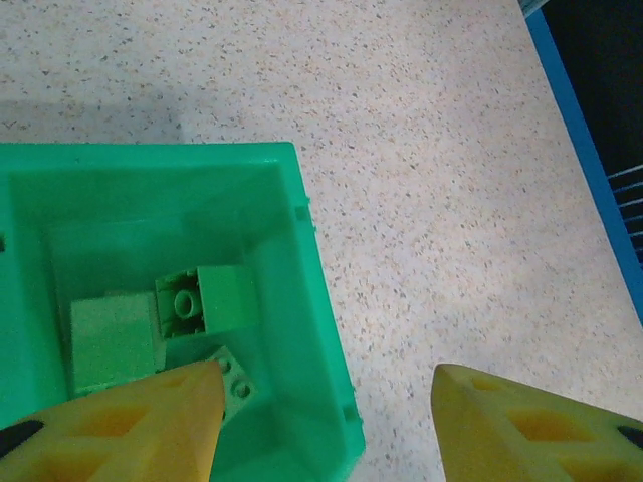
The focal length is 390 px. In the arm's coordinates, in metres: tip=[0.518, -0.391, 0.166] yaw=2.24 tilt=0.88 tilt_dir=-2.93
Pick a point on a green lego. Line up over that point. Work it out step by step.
Green lego: at (206, 300)
Where the gripper would land: (205, 367)
Gap right in the image ≈ -0.010 m
Gap up in the image ≈ 0.031 m
Image right, in the arm's axes = (cos(yaw), sin(yaw)) = (cos(2.24), sin(2.24)) = (-0.620, 0.784)
Image up, in the arm's axes = (-sin(yaw), cos(yaw)) = (-0.784, -0.620)
Move = gap right × image right + gap up × image up = -0.010 × (-0.620, 0.784) + 0.031 × (-0.784, -0.620) = (-0.018, -0.027) m
Target = tip + move = (0.518, -0.391) + (-0.018, -0.027) = (0.500, -0.418) m
Distance to move = √((-0.018)² + (-0.027)²) = 0.032 m
Lined up already (within 0.02 m)? 0.032 ≥ 0.02, so no
